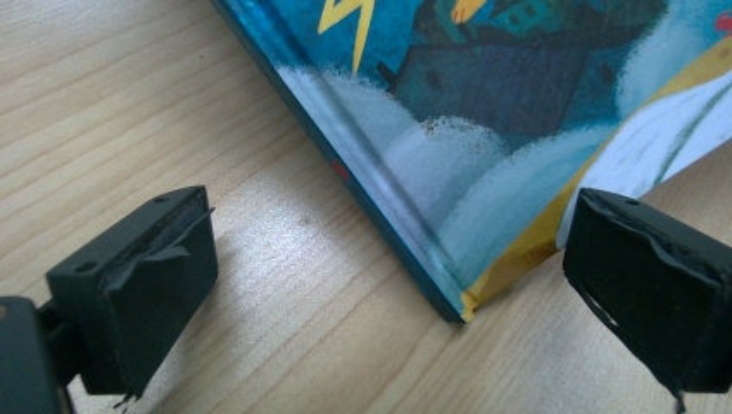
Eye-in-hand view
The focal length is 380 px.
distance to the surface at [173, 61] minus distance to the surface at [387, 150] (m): 0.02
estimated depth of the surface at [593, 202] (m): 0.08
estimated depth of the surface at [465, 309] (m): 0.10
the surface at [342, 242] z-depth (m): 0.11
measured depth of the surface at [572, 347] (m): 0.10
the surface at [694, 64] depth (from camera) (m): 0.11
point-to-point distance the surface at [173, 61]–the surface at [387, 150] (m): 0.08
